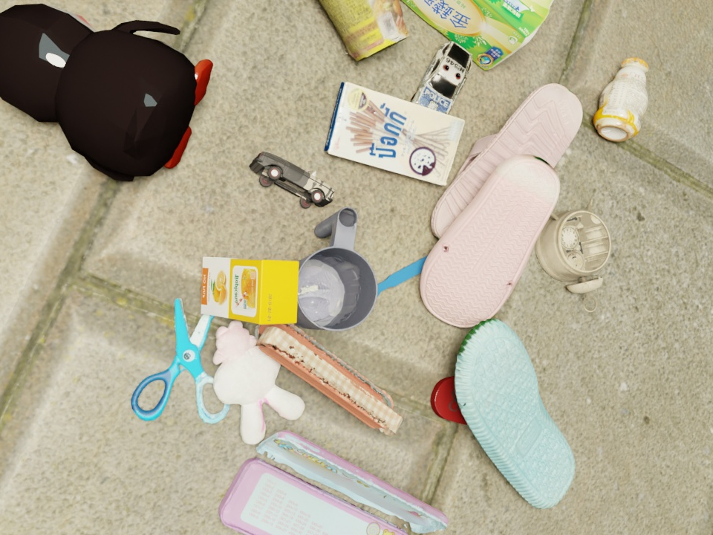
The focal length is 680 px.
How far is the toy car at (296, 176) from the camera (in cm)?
73.8
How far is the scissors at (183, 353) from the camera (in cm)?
69.2
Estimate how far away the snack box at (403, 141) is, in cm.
78.5
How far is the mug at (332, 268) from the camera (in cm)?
71.2
